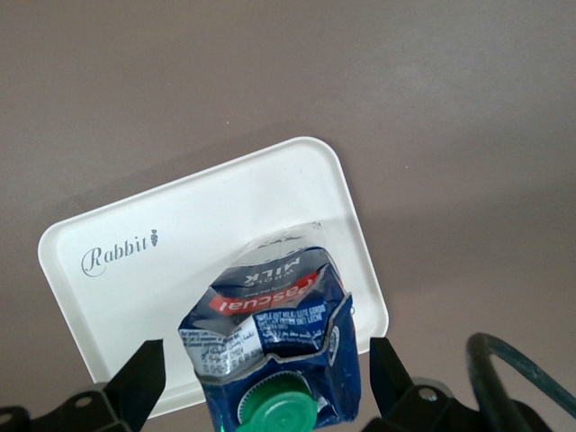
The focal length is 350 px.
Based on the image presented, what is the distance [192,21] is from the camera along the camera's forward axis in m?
0.314

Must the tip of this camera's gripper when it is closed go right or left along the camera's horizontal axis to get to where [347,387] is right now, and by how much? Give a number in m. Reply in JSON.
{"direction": "right", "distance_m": 0.038}

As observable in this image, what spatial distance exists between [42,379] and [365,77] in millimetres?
449

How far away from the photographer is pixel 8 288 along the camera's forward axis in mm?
353

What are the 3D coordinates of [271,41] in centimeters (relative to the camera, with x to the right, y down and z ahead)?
(-1.7, -15.9, 31.5)

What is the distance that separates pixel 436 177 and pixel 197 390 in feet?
1.045

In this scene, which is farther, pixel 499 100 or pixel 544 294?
pixel 544 294

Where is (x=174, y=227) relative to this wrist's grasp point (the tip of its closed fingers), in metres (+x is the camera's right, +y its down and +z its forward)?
(-0.101, -0.050, 0.171)

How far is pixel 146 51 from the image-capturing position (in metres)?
0.318

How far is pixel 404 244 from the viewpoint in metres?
0.338

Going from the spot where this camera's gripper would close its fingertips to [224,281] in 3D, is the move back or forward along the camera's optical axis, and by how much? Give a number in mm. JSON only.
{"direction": "forward", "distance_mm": 45}

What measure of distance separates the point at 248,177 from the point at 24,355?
30.3 cm

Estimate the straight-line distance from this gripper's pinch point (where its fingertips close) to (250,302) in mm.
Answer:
21

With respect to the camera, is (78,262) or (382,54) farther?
(78,262)

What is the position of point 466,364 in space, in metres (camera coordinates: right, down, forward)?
(0.181, 0.151, 0.354)

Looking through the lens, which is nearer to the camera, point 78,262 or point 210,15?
point 210,15

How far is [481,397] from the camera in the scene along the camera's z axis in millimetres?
99

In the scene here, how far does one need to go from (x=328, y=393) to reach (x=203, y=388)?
0.052 m

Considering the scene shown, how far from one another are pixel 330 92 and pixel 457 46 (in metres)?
0.121

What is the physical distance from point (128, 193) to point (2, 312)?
186 mm

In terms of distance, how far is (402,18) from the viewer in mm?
309

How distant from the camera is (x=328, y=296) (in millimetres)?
150

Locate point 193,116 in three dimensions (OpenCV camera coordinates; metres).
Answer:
(-0.091, -0.095, 0.325)

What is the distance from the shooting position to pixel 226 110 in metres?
0.324

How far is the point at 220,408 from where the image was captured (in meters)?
0.142
